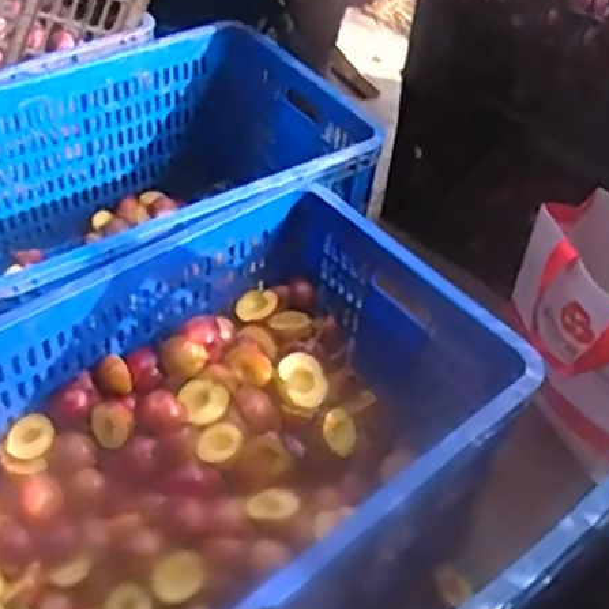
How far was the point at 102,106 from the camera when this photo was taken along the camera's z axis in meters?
1.169

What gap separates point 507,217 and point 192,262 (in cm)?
49.9

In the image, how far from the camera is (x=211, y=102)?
1.257 metres

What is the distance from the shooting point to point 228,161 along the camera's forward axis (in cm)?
130.2

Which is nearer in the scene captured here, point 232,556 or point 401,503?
point 401,503

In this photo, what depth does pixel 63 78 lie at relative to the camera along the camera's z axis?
3.566ft

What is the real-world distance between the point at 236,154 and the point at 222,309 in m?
0.396

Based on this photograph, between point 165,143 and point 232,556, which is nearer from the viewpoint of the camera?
point 232,556

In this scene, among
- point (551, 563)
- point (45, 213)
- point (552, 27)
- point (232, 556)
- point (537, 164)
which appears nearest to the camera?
point (551, 563)

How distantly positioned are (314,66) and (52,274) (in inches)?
23.08

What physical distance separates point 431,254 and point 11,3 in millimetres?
724

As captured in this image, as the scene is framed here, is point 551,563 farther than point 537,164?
No

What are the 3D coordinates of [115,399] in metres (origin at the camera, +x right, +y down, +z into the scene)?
(-0.200, 0.099, 0.873)

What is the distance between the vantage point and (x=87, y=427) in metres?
0.863

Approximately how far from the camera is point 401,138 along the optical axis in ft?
4.170

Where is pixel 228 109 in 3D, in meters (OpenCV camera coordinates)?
(-0.121, -0.310, 1.265)

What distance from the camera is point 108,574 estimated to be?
817 millimetres

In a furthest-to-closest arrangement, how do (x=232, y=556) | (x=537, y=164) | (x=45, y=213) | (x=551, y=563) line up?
(x=45, y=213) → (x=537, y=164) → (x=232, y=556) → (x=551, y=563)

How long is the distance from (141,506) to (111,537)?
0.040 meters

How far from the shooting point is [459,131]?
1.187 metres

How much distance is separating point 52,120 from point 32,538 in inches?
23.17

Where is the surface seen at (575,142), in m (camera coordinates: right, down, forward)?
(0.347, -0.209, 1.040)

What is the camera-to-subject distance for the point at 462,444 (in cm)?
72.7
